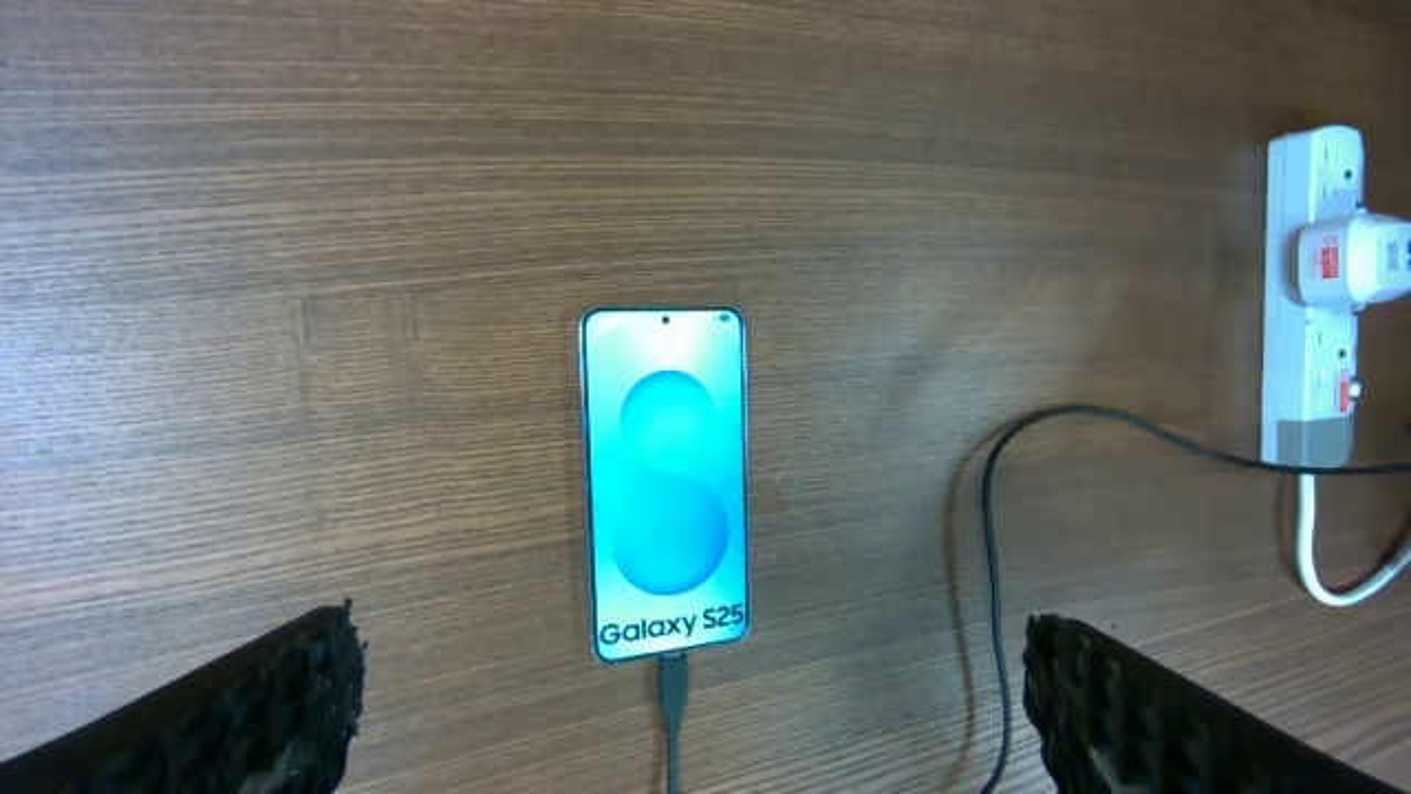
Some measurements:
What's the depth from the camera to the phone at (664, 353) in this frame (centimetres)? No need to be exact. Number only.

29

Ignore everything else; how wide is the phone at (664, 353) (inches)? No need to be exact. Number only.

3

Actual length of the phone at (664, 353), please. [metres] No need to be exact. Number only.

0.14

